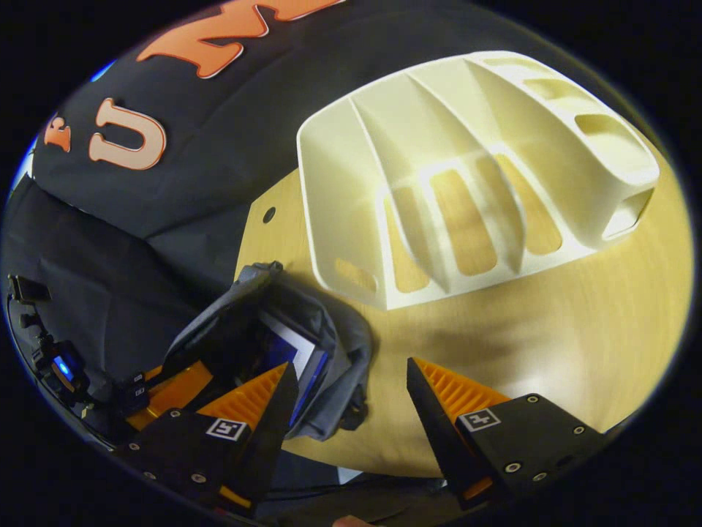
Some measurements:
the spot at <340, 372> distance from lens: 24.8 centimeters
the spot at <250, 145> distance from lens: 47.7 centimeters
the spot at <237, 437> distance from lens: 5.4 centimeters
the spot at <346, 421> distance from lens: 23.8 centimeters
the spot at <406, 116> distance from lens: 23.2 centimeters
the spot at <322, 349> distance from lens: 25.6 centimeters
